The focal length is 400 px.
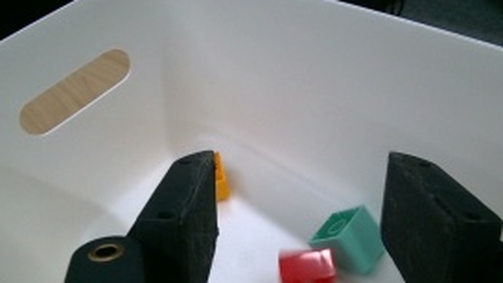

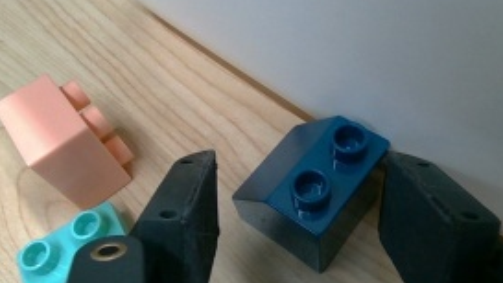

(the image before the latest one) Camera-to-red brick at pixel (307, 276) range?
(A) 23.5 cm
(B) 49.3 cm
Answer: A
